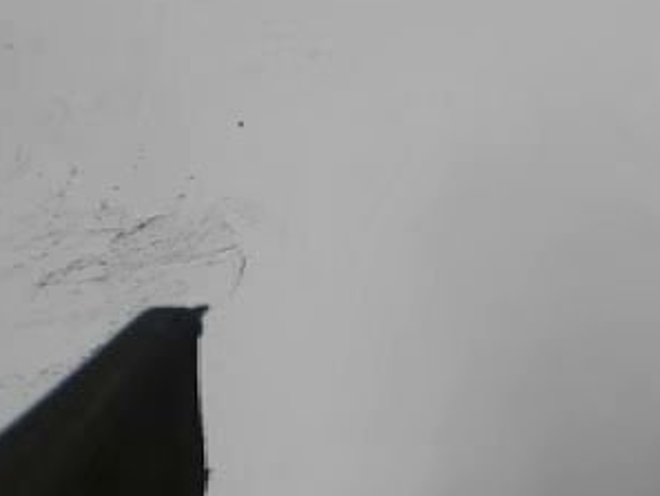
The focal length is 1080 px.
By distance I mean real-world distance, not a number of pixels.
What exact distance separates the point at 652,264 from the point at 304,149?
0.471ft

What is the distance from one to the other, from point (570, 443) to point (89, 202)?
20.4cm

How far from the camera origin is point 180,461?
114mm

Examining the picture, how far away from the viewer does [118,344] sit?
0.11 metres

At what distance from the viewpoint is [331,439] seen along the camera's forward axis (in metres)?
0.37

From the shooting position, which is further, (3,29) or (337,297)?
(3,29)

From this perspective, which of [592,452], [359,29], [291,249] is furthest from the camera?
[359,29]

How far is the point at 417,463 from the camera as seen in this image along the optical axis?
36.3 centimetres

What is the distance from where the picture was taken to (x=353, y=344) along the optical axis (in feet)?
1.27

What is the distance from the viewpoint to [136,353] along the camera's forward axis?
0.11 meters

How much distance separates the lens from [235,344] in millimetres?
395

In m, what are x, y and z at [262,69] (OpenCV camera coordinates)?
(-0.028, -0.075, 0.460)

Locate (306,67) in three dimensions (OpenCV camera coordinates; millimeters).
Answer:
(-10, -76, 457)

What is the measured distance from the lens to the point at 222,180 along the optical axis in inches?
17.01

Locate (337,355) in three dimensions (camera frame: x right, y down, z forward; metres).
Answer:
(0.003, 0.037, 0.387)

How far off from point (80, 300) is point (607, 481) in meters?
0.20

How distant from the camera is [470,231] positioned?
40.6cm

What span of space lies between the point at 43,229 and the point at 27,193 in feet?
0.06

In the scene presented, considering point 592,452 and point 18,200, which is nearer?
point 592,452

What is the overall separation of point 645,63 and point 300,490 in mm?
221

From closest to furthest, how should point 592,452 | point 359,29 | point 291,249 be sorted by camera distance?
point 592,452
point 291,249
point 359,29

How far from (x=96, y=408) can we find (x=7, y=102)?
0.39 m

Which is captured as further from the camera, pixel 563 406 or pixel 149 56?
pixel 149 56
